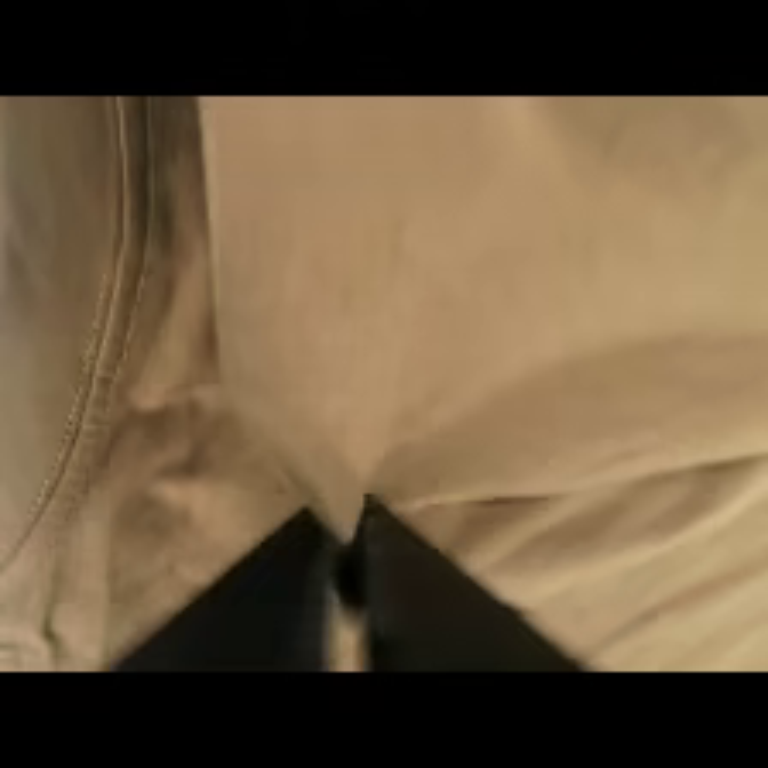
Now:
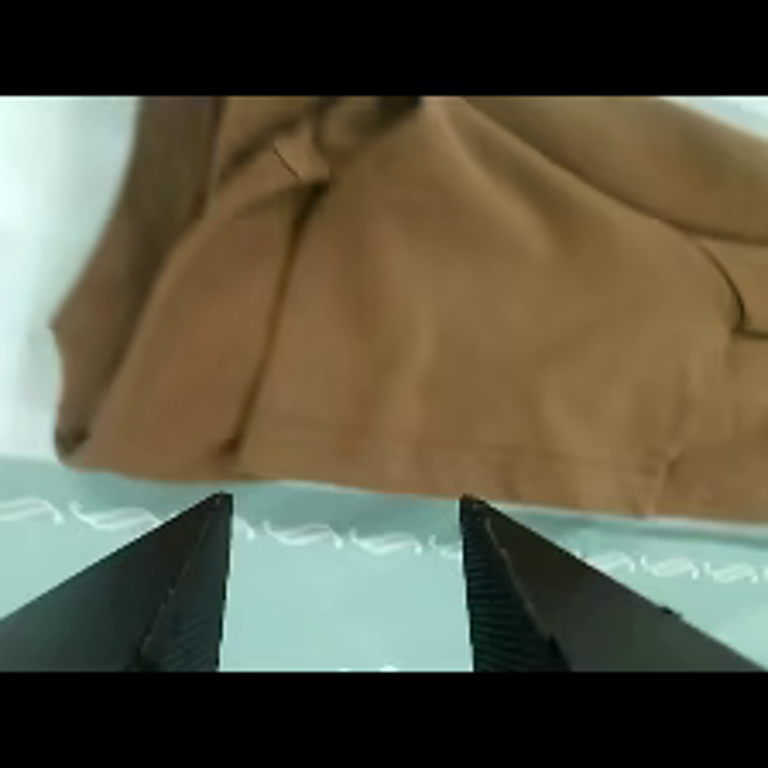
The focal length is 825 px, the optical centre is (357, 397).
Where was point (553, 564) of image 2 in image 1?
on the gripper
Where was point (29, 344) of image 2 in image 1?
out of view
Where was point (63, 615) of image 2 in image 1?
on the gripper
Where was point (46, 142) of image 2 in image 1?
out of view
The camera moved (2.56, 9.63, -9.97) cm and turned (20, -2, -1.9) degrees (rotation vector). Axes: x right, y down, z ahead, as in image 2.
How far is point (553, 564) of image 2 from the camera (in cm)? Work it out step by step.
Same point in image 1: it moves with the camera, so can't triangulate
Depth: about 9.3 cm
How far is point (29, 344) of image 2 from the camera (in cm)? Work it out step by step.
Same point in image 1: out of view, so can't triangulate
Depth: about 27.9 cm
